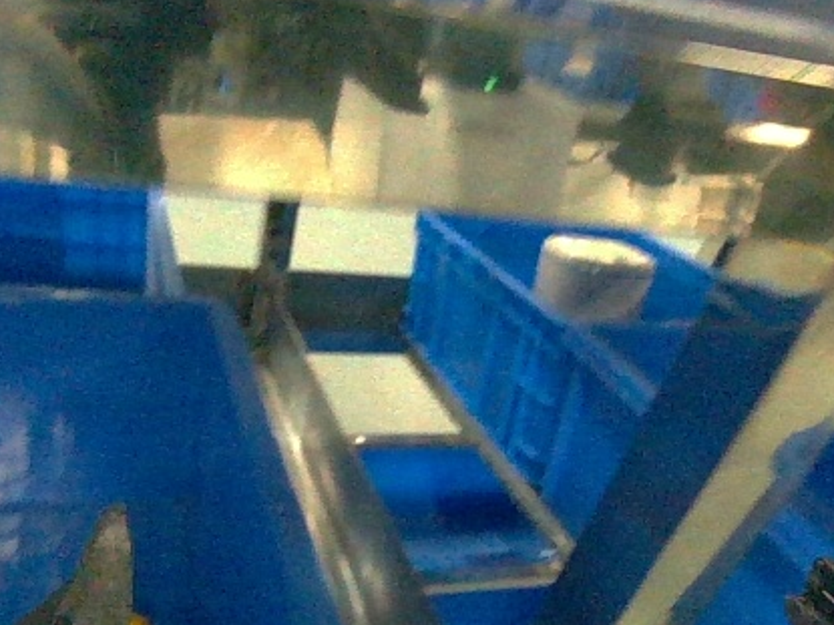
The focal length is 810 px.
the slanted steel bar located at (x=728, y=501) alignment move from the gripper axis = 10.4 cm to the right, 8.3 cm down.
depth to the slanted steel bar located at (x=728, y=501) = 25.6 cm.
